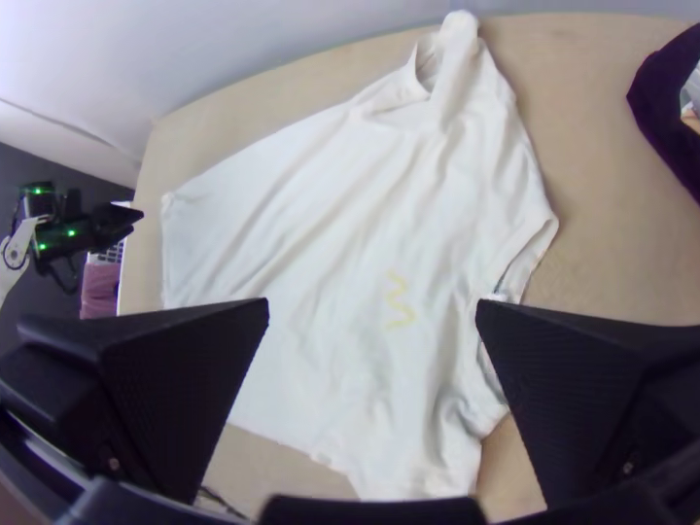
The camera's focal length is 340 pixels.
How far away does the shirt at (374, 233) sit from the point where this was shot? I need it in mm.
Around 353 millimeters
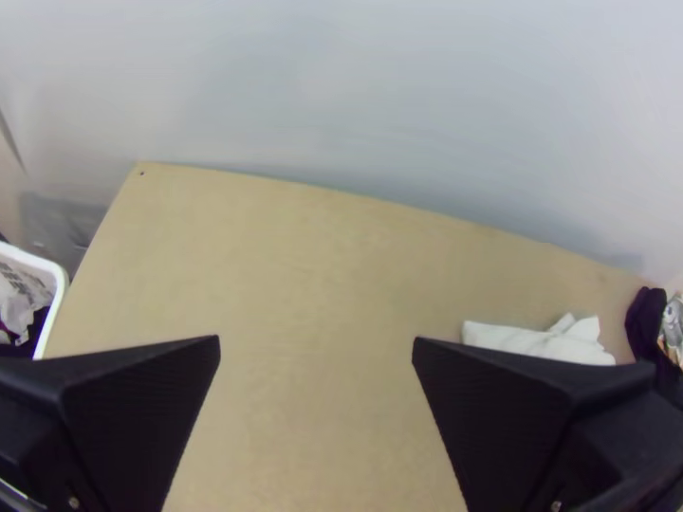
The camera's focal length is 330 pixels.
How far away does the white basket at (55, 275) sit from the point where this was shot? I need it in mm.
Around 342 millimeters
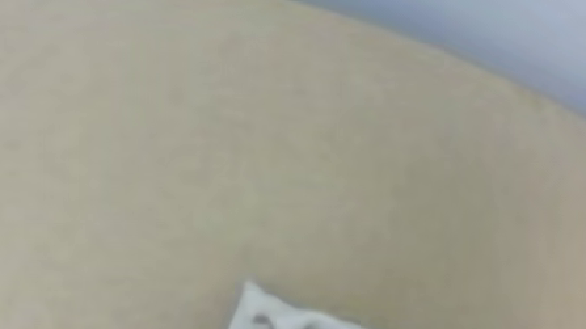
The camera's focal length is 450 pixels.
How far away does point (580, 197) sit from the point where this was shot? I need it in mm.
Around 366 millimeters
